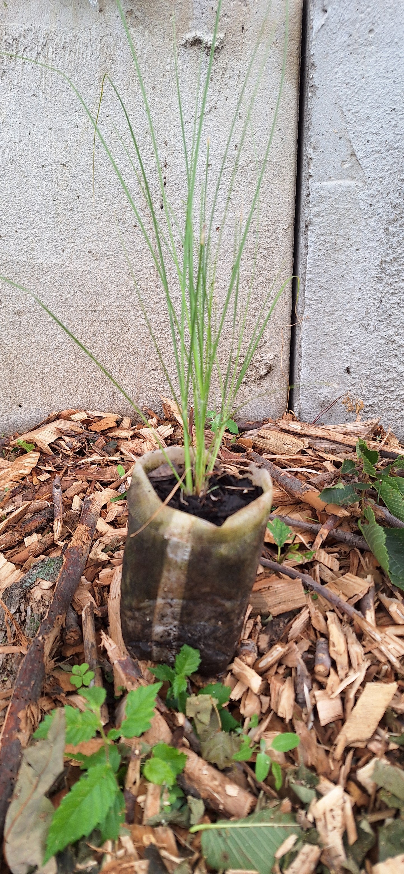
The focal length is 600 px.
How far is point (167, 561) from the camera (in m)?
0.337
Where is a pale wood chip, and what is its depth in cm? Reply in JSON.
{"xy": [337, 644], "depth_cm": 39.9}
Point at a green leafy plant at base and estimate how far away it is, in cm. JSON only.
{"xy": [95, 766], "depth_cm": 30.8}
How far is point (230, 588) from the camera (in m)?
0.345
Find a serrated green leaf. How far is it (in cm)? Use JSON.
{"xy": [82, 807], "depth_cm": 29.2}
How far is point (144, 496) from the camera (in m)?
0.343
